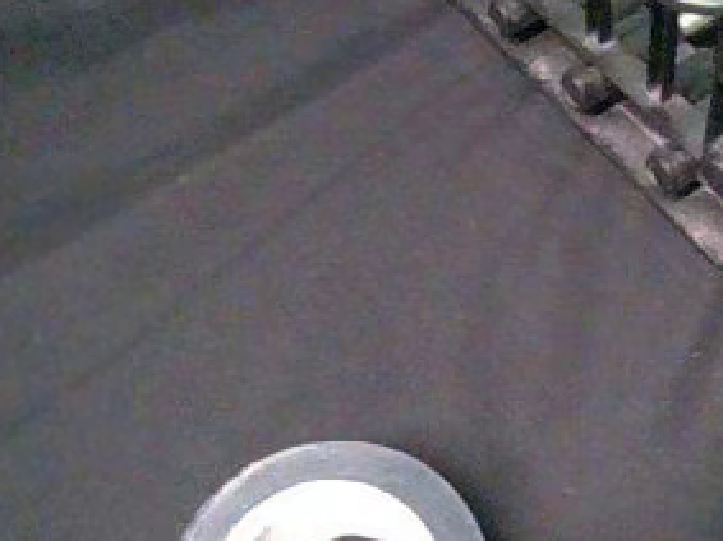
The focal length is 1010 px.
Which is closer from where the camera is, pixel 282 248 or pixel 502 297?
pixel 502 297

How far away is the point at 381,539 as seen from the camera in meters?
0.195

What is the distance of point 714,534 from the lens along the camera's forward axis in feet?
0.612

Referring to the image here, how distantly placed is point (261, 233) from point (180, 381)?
0.138 ft

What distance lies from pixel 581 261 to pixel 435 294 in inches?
1.34

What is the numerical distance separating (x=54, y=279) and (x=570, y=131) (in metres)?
0.133

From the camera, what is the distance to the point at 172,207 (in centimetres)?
26.1

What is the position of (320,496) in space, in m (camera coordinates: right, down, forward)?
(-0.007, 0.042, 0.188)

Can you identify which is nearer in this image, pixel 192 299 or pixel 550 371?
pixel 550 371

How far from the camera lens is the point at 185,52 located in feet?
0.957

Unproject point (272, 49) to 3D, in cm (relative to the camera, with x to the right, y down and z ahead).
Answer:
(-2.4, -6.1, 28.5)

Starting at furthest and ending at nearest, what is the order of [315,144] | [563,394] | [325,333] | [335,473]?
[315,144] > [325,333] > [563,394] > [335,473]

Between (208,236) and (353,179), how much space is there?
3.8 cm

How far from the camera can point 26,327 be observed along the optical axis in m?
0.250

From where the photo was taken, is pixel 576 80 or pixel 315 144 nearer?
pixel 576 80

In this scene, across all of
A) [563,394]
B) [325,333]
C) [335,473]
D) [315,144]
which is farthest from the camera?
[315,144]

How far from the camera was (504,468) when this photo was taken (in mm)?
204

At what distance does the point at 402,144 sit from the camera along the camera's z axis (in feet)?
0.842

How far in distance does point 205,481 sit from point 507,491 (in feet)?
0.211

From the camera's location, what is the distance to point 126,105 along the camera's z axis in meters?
0.285

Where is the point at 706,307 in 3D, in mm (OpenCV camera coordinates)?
(75, 8, 213)

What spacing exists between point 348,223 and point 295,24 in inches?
2.89

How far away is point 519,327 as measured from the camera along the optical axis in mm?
221
